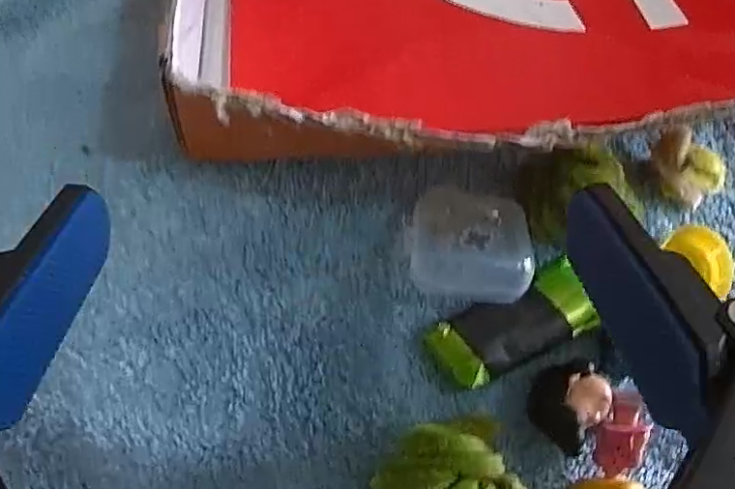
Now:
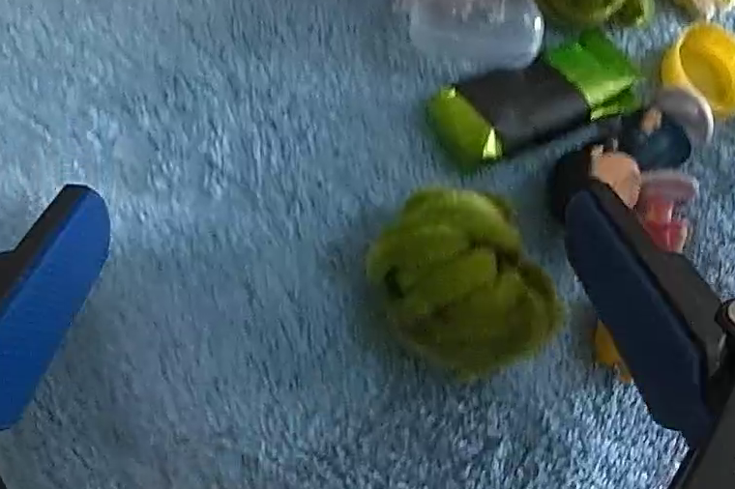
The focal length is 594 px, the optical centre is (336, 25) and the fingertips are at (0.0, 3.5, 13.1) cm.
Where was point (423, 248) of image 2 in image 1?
[417, 483]
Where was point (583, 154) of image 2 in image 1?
[562, 377]
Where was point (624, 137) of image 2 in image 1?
[599, 360]
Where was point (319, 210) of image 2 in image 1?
[330, 429]
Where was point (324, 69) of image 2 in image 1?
[332, 300]
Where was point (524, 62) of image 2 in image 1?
[515, 296]
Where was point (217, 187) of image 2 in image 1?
[240, 413]
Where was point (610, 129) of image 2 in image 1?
[588, 351]
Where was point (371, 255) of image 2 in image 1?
[375, 480]
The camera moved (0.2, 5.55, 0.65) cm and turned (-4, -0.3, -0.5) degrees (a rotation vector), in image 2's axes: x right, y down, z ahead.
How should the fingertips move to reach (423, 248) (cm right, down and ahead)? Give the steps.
Same point in image 1: (417, 483)
Lens distortion: too large to triangulate
Estimated depth ~ 10.4 cm
Right of the camera ~ 1.6 cm
Down from the camera ~ 4.1 cm
Offset = (right, down, depth) - fingertips = (1.6, 4.1, 10.4) - (0.0, 3.5, 13.1) = (1.6, 0.6, -2.7) cm
Is that point where the fingertips would close? maybe
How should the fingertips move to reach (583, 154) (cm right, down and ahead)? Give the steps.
Same point in image 1: (562, 377)
Lens distortion: too large to triangulate
Estimated depth ~ 12.9 cm
Right of the camera ~ 5.8 cm
Down from the camera ~ 3.0 cm
Offset = (right, down, depth) - fingertips = (5.8, 3.0, 12.9) - (0.0, 3.5, 13.1) = (5.8, -0.5, -0.2) cm
Is that point where the fingertips would close? no
